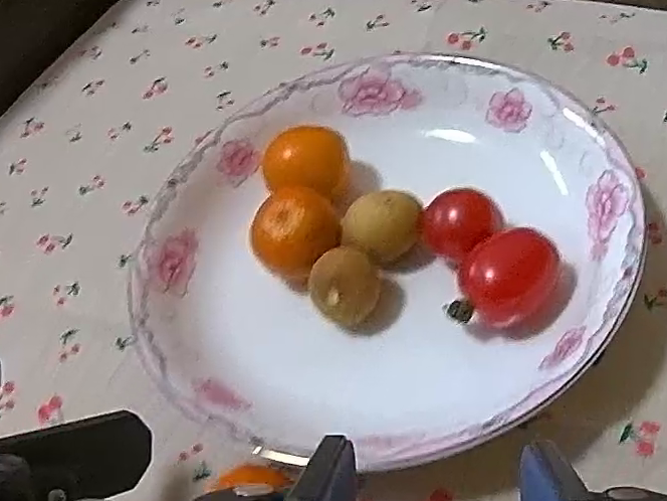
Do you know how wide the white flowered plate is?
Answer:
About 18 centimeters across.
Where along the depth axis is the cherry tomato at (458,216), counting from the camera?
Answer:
26 centimeters from the camera.
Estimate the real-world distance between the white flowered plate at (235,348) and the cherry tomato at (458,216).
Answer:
roughly 9 centimeters
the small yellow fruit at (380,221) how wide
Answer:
It measures about 3 centimeters.
